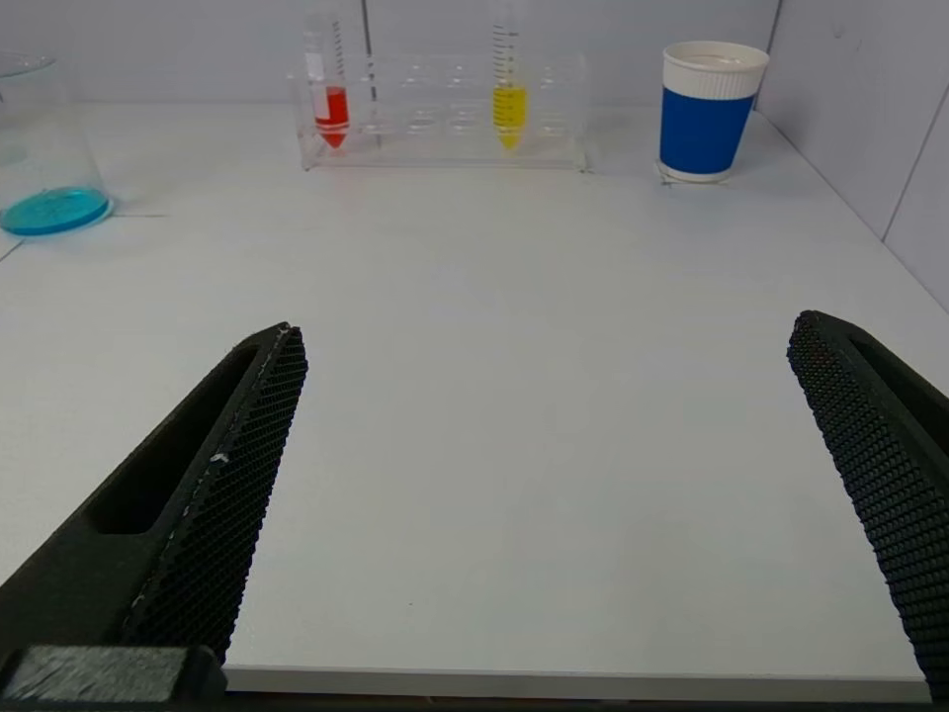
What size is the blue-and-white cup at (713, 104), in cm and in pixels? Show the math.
Actual size: about 10.9 cm
Edge pixels: (711, 181), (716, 42)
Size in the image = sqrt((716 - 711)^2 + (181 - 42)^2) = 139 px
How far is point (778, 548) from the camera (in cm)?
25.0
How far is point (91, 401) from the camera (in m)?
0.315
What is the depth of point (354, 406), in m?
0.313
